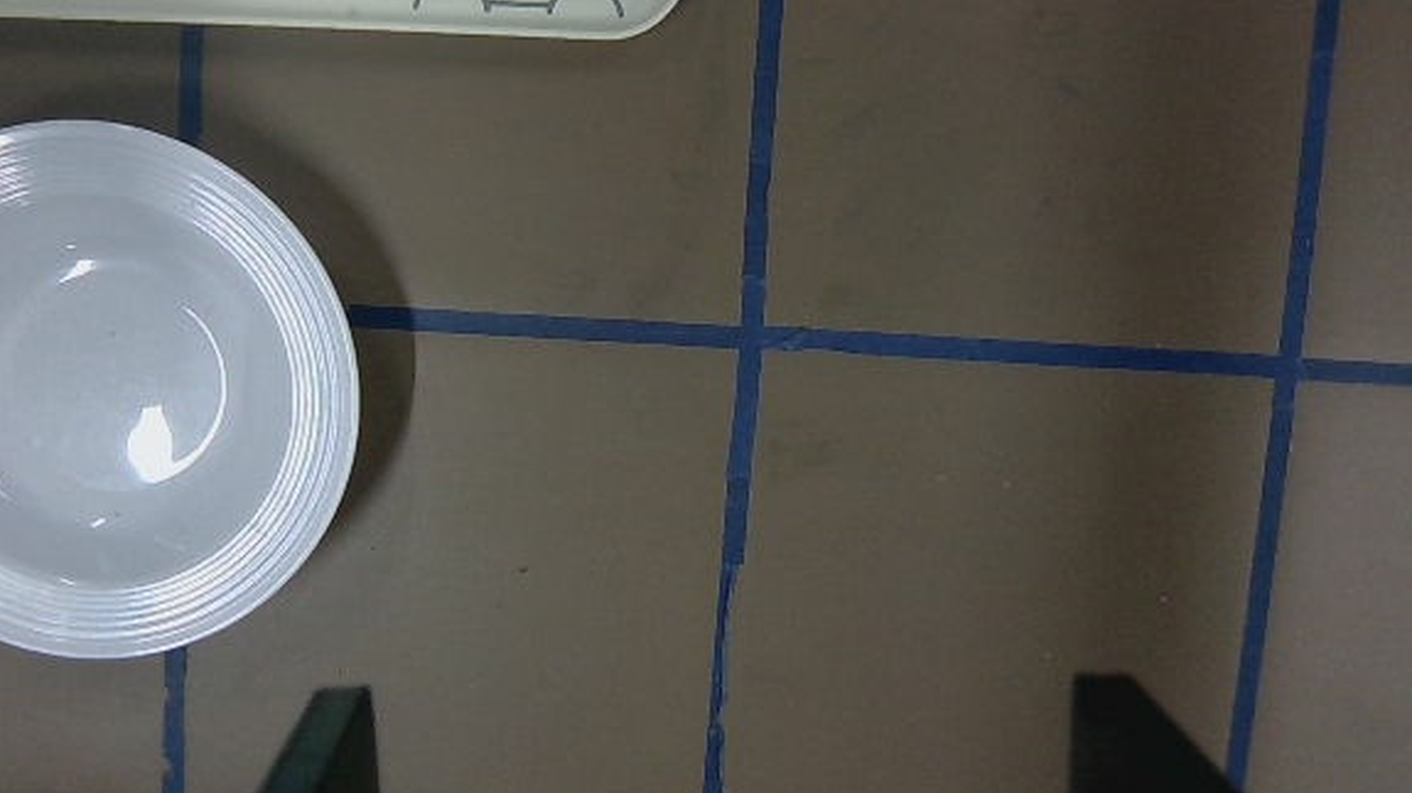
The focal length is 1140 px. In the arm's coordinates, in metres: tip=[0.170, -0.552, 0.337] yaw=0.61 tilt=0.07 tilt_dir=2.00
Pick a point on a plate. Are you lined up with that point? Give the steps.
Plate: at (99, 369)
Spot straight below the gripper: (652, 397)
Gap right in the image ≈ -0.237 m
Gap up in the image ≈ 0.019 m
Image right, in the arm's axes = (cos(yaw), sin(yaw)) = (cos(0.61), sin(0.61)) = (0.820, 0.573)
Image up, in the arm's axes = (-sin(yaw), cos(yaw)) = (-0.573, 0.820)
Move = gap right × image right + gap up × image up = -0.237 × (0.820, 0.573) + 0.019 × (-0.573, 0.820) = (-0.205, -0.120) m
Target = tip + move = (0.170, -0.552) + (-0.205, -0.120) = (-0.035, -0.672) m
Length of the move = √((-0.205)² + (-0.120)²) = 0.238 m
Lined up (within 0.02 m)? 0.238 ≥ 0.02, so no
